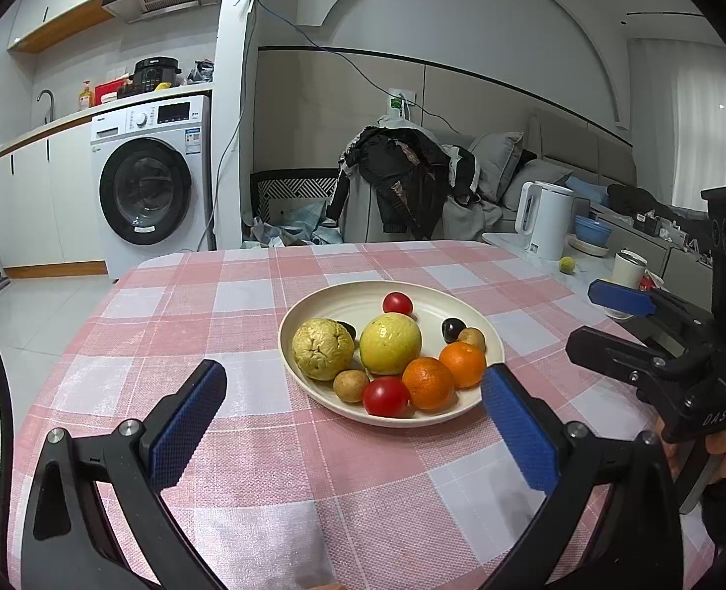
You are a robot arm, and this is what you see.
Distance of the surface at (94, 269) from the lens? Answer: About 1190 millimeters.
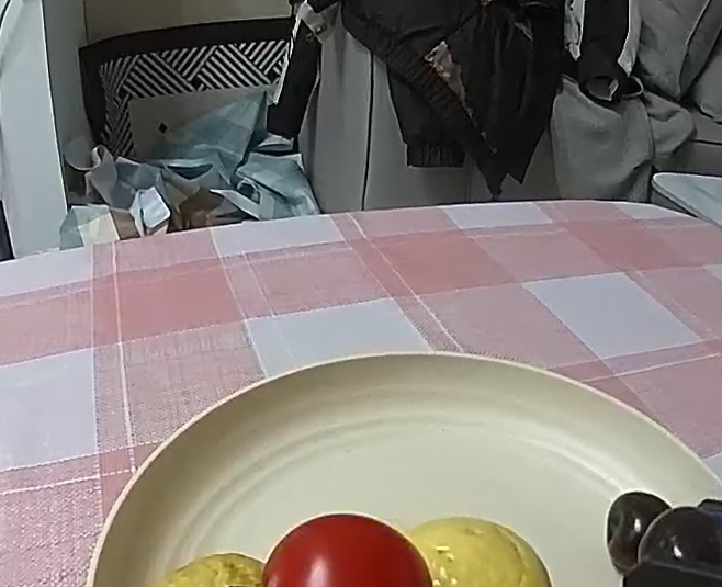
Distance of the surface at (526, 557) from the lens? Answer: About 141 millimeters.
